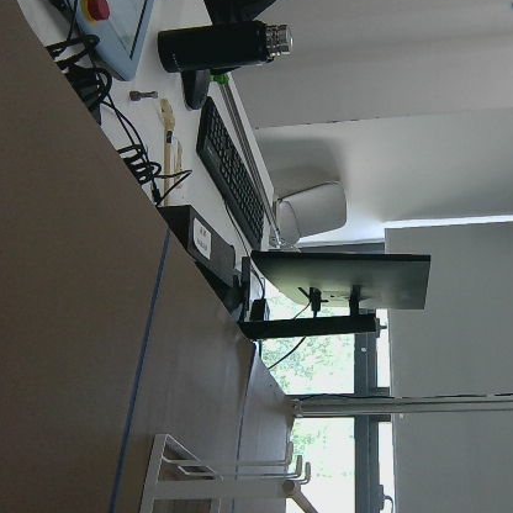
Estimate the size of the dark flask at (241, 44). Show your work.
Actual span ≈ 22.6 cm
Edges: (159, 53), (289, 39)
Apparent span = √((289 - 159)² + (53 - 39)²) = 131 px
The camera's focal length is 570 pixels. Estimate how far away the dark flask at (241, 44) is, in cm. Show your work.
Depth = focal length · actual span / apparent span = 570 · 22.6 / 131 = 98.3 cm
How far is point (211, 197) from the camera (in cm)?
121.6
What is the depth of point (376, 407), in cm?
138.5
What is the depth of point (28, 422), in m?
0.463
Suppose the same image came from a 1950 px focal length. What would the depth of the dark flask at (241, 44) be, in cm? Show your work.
Depth = focal length · actual span / apparent span = 1950 · 22.6 / 131 = 336.4 cm
